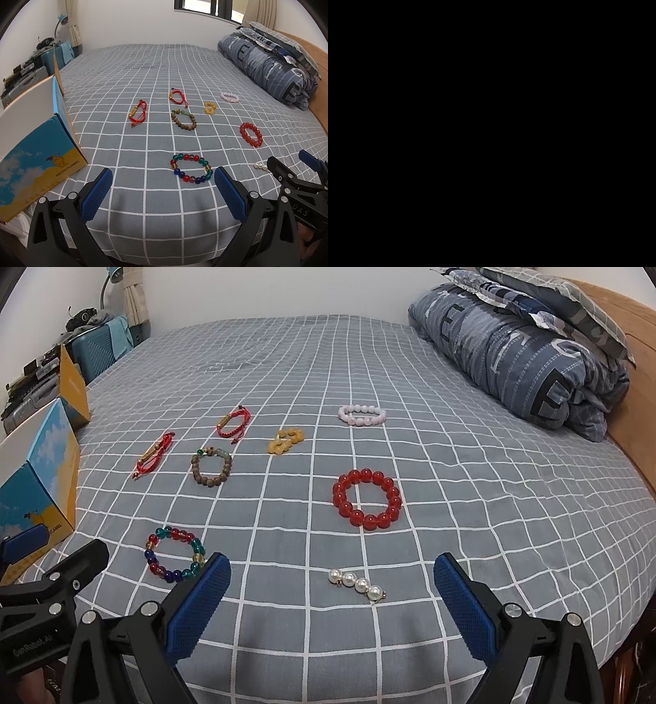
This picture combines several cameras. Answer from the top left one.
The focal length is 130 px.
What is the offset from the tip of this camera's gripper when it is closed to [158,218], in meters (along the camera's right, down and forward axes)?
(-0.006, 0.073, 0.008)

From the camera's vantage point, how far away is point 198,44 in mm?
955

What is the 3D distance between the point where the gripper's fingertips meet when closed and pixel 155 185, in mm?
58

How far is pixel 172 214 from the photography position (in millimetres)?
142

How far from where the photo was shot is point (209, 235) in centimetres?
12.0

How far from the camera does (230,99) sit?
36.4 cm

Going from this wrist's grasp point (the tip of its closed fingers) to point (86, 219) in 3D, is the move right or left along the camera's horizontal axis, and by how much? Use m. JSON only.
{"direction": "left", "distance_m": 0.047}

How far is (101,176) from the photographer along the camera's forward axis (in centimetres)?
9.0

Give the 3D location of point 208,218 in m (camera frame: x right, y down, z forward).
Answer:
(0.062, 0.114, 0.137)

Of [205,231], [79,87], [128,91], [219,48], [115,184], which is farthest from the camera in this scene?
[219,48]

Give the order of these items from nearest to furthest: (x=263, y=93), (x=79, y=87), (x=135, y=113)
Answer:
(x=135, y=113) → (x=79, y=87) → (x=263, y=93)

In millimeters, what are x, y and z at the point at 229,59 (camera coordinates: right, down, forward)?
(590, -678, 863)

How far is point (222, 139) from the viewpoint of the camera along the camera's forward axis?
0.248m

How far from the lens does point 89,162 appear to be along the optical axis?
7.64 inches

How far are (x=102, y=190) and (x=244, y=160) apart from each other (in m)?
0.246

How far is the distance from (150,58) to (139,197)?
2.773 ft

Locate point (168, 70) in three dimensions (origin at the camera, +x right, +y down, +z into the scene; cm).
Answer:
(2.5, -32.6, 57.8)

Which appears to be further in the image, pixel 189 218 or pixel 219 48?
pixel 219 48

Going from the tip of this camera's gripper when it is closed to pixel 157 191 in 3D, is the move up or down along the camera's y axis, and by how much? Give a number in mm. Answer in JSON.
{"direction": "down", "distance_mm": 44}

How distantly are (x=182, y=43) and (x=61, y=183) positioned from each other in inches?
51.38

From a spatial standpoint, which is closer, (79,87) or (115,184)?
(115,184)

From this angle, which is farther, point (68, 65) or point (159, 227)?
point (68, 65)

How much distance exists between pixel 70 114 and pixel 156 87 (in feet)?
0.939

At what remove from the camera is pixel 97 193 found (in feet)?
0.252

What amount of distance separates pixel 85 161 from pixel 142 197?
0.385 feet

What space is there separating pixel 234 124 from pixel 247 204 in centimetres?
27.3

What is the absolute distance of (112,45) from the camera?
94.8cm
